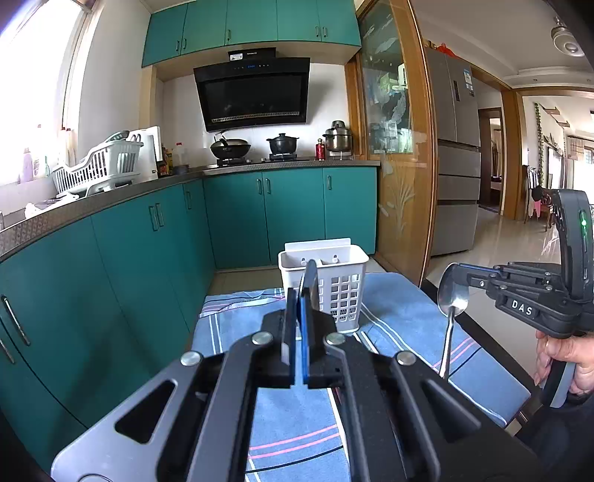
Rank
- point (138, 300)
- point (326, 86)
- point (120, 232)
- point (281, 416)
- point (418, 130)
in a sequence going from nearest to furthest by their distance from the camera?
point (281, 416), point (120, 232), point (138, 300), point (418, 130), point (326, 86)

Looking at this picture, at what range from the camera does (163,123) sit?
5.531 feet

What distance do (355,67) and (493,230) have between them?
8.890 ft

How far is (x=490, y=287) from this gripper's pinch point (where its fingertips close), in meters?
0.177

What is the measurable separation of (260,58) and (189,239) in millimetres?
1410

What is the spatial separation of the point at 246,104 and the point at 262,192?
82.7cm

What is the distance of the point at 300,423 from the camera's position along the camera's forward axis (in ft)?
0.759

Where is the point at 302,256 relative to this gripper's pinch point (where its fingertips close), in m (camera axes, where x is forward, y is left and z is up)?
(0.286, -0.009, -0.004)

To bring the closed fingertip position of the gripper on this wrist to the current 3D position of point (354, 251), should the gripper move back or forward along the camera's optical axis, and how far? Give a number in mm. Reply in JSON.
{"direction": "forward", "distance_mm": 284}

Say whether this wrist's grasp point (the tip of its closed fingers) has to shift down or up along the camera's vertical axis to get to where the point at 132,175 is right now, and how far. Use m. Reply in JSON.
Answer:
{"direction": "up", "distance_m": 0.276}

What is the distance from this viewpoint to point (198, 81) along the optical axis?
4.421ft

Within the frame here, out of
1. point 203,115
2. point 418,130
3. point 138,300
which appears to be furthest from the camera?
point 203,115

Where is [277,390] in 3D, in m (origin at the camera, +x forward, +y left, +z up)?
(0.291, 0.031, -0.237)

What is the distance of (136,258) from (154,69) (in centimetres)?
166.2

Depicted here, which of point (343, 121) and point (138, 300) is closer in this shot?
point (138, 300)

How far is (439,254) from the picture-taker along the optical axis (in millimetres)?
1702

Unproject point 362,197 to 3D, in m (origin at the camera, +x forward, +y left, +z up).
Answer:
(1.643, -0.491, 0.288)

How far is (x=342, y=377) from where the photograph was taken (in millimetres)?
64

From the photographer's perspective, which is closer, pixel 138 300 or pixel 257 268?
pixel 138 300

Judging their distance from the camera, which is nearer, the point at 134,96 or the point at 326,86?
the point at 134,96

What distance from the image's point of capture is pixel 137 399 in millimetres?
42

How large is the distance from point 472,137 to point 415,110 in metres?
0.930

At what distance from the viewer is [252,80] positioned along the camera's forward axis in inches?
58.00

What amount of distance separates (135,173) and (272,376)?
0.985 meters

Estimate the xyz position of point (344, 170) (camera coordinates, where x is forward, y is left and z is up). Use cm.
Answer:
(156.0, -33.6, 46.5)

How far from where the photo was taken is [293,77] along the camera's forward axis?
1.495 m

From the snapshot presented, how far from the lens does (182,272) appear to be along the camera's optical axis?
1.015 m
